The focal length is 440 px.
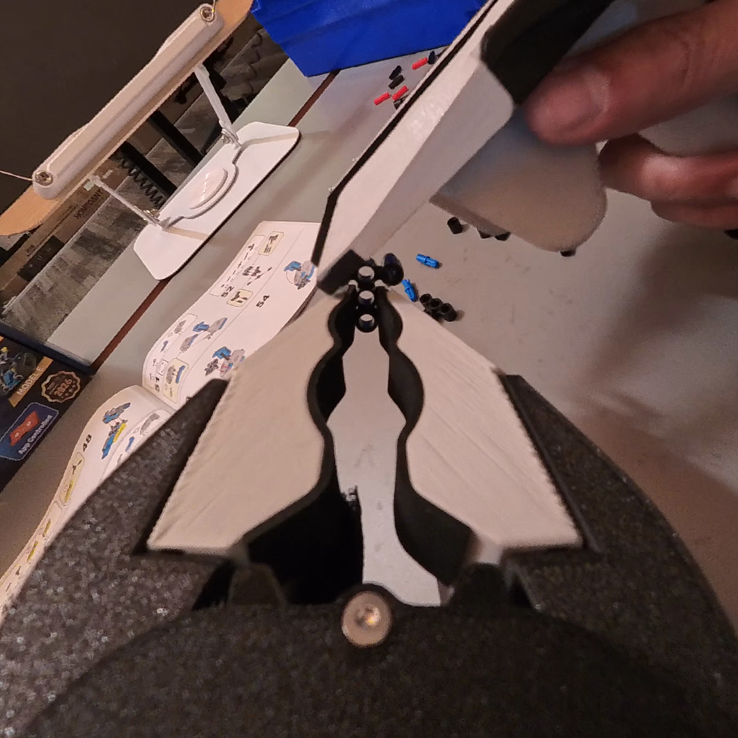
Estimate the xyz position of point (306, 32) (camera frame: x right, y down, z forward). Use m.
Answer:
(-0.069, -0.380, 0.466)

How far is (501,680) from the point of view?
1.95 inches

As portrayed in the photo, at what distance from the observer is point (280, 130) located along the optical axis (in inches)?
19.46

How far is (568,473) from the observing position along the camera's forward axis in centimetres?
7.5

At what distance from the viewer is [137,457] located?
78 millimetres

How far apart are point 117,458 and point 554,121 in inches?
12.72

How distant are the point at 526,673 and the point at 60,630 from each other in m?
0.055

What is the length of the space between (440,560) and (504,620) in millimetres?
24

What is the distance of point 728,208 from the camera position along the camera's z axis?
13.0cm

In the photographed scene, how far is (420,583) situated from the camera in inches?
7.43

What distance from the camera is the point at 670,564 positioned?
6.3 cm

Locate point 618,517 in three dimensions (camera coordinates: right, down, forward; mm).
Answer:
(38, 22, 69)

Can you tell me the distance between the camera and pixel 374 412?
0.241 m

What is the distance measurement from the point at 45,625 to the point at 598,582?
71mm

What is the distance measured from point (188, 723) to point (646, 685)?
0.047 metres

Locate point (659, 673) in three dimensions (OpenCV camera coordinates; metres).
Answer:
(0.033, 0.034, 0.053)

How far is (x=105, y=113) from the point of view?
339mm
